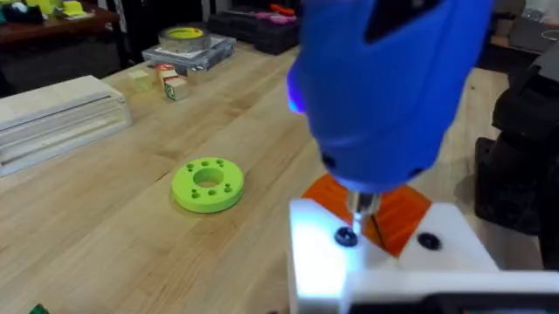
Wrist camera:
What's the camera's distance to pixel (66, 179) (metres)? It's 0.408 metres away.
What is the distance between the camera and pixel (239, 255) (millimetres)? Its depth is about 333 millimetres.
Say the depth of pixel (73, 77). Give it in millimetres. Looks like 2540 millimetres.
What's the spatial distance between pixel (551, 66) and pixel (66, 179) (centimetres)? Looks like 58.3 centimetres.
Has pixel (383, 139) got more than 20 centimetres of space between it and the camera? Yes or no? no
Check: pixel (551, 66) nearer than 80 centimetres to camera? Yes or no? yes
